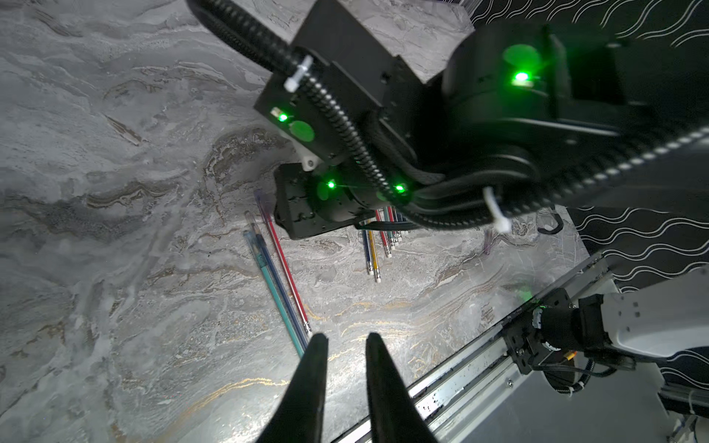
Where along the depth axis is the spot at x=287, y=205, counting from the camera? Around 9.0 in.
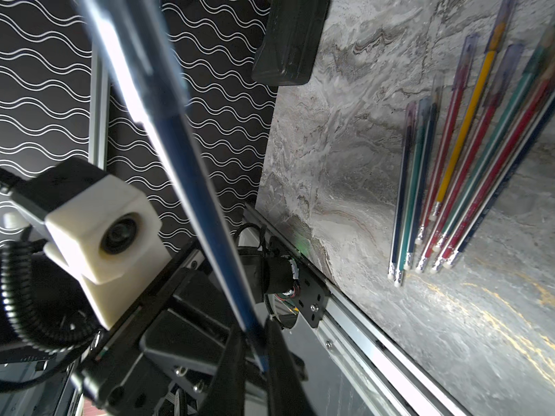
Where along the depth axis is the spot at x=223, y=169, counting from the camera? Around 25.6 in.
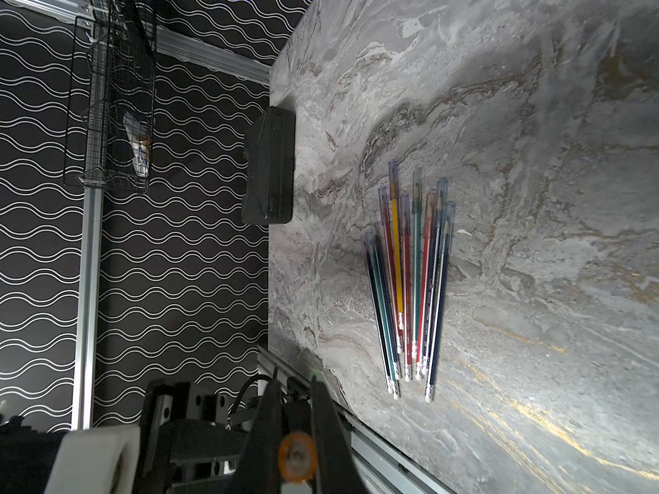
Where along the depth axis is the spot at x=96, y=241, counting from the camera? Around 21.2 in.
